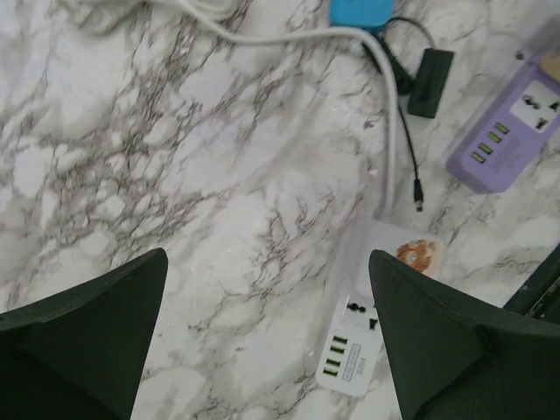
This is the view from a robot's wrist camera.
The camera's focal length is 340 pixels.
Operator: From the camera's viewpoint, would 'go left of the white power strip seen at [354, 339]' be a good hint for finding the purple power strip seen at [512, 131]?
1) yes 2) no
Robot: 2
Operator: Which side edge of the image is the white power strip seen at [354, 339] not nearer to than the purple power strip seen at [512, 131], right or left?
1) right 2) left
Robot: 1
